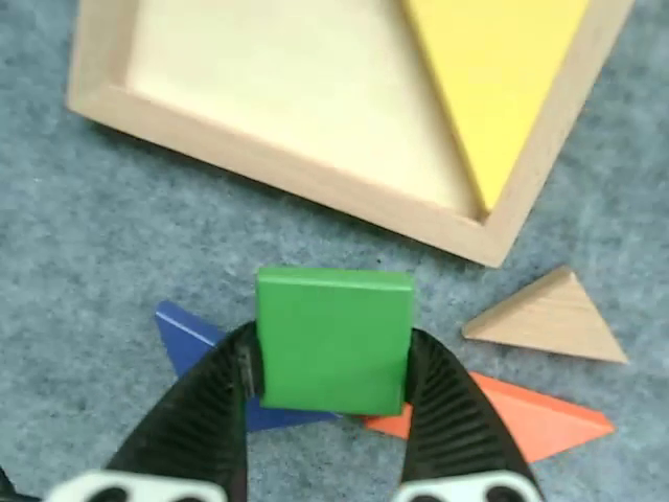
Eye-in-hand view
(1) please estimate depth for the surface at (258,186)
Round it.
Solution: 13 centimetres
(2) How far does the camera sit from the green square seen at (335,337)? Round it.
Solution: 11 centimetres
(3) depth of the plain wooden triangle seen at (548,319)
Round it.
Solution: 13 centimetres
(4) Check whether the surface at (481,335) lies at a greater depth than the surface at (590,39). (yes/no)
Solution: Yes
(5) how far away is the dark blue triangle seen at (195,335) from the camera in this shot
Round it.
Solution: 14 centimetres
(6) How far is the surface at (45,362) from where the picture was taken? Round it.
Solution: 15 centimetres
